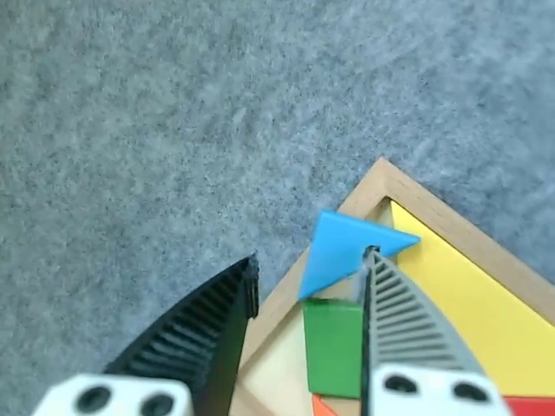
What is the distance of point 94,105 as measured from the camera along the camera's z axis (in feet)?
0.580

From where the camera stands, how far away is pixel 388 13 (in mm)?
138

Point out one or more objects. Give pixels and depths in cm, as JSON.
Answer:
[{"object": "light-blue triangle", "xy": [346, 250], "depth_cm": 13.4}, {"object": "wooden tray", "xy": [433, 210], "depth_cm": 13.3}]

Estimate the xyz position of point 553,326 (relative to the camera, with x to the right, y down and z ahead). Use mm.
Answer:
(89, 37, 126)

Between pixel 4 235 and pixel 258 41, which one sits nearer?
pixel 258 41

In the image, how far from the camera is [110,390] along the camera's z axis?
0.073 metres

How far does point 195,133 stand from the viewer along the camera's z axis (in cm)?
16.4

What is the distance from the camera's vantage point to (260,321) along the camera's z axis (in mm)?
156

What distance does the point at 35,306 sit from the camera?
0.197 m

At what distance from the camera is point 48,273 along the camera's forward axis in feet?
0.633

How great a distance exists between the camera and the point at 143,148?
172mm

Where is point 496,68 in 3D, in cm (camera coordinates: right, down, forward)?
(7.2, -4.7, 13.0)

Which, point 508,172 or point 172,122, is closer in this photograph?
point 508,172

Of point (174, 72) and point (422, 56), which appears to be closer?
point (422, 56)

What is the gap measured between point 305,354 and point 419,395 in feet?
0.295

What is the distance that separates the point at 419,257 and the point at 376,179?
30mm

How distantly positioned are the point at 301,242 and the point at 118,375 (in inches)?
3.56

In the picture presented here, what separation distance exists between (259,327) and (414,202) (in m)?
0.076
